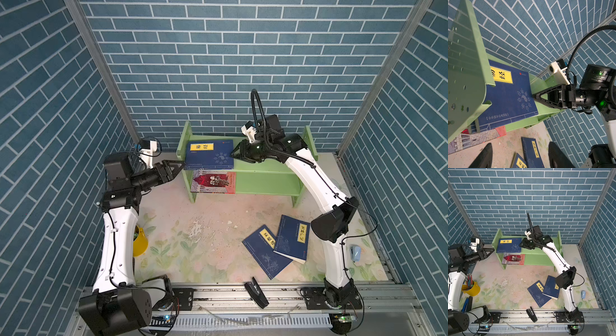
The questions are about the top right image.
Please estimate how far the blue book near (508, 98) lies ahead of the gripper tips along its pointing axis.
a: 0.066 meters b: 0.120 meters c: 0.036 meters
b
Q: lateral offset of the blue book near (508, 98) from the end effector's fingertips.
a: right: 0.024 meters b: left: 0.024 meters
b
